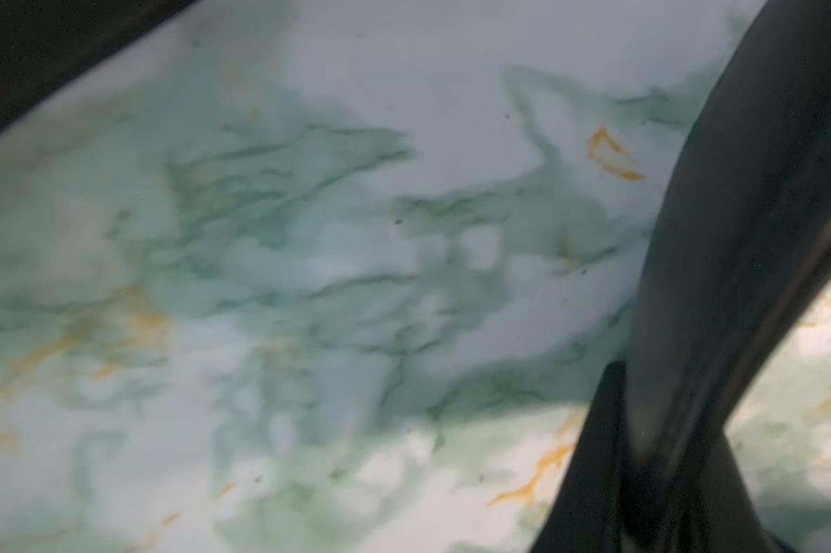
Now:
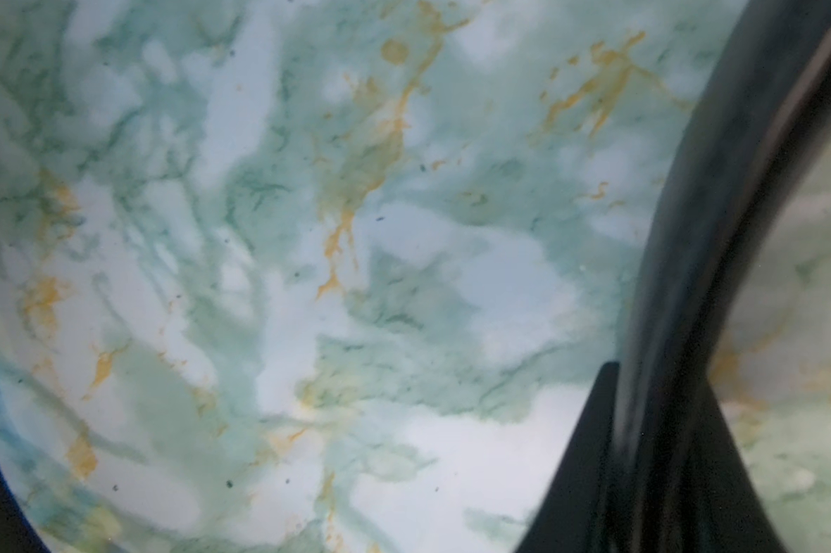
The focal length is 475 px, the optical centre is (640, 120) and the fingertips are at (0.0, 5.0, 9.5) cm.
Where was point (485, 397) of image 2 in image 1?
out of view
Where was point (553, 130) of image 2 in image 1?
[824, 411]
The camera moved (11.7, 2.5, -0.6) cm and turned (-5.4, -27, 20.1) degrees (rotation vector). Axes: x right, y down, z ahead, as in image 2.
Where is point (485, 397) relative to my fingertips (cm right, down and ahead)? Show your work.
Match in image 1: out of view, so can't triangulate
Depth by eye ≈ 10.9 cm
Right of the camera ≈ -3.6 cm
Down from the camera ≈ 6.0 cm
From the fingertips = (right, down, depth) − fingertips = (-3.6, 6.0, 10.9) − (0.0, 5.0, 9.5) = (-3.6, 1.0, 1.4) cm
Would the fingertips close on that exact spot? maybe
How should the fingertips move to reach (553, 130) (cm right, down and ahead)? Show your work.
Match in image 1: (824, 411)
Lens distortion: small
Corrected for the turn = (824, 411) rotated by (5.4, 27, -20.1) degrees = (1282, 309)
Shift in x = 1282 − 553 = 729 px
Pixels from centre = 1282 − 640 = 642 px
Depth = (focal length × move right − pixels from centre × move ahead) / shift = (475 × 11.7 − 642 × (-0.6)) / 729 = (5557.5 − (-385.2)) / 729 = 5942.7 / 729 = 8.2 cm
Right of the camera = (x − centre x) × depth / focal length = (553 − 640) × 8.2 / 475 = -1.5 cm
Down from the camera = (y − centre y) × depth / focal length = (130 − 120) × 8.2 / 475 = 0.2 cm
From the fingertips = (right, down, depth) − fingertips = (-1.5, 0.2, 8.2) − (0.0, 5.0, 9.5) = (-1.5, -4.8, -1.3) cm
Would the fingertips close on that exact spot? no
